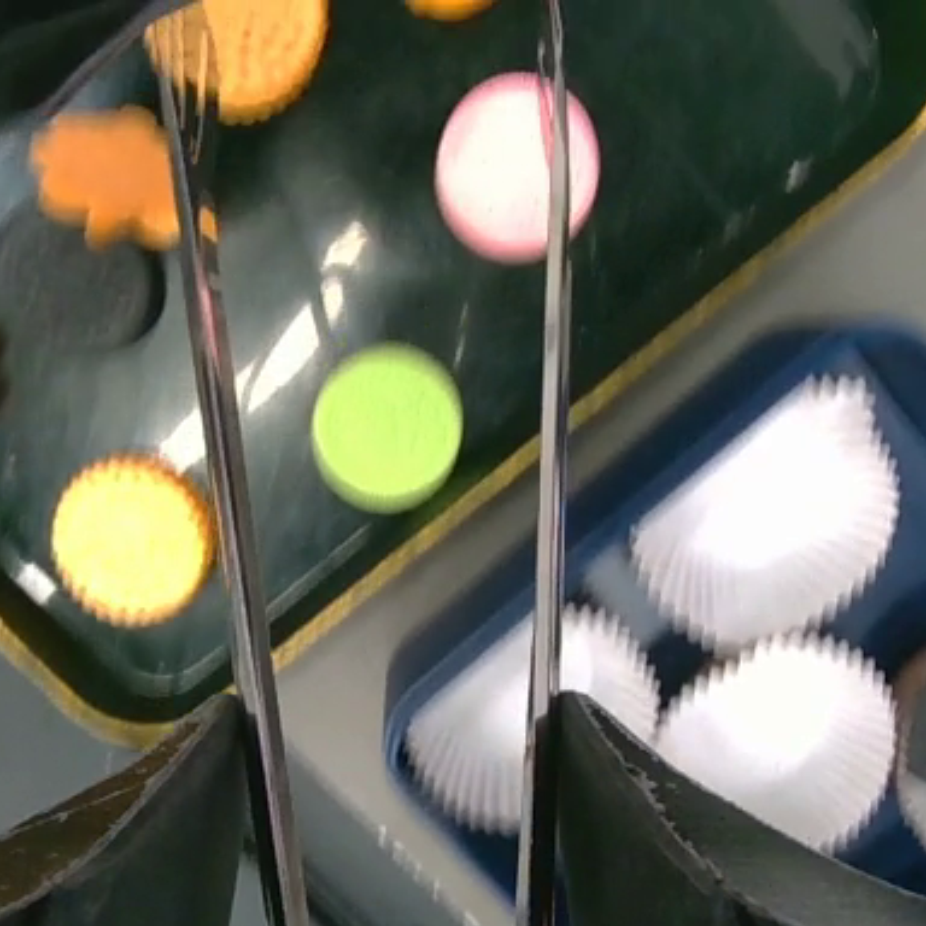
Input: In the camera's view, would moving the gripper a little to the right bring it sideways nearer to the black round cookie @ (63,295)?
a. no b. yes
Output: a.
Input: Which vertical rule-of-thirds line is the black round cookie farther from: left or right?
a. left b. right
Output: b.
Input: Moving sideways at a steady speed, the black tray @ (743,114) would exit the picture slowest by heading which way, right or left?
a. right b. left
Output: b.
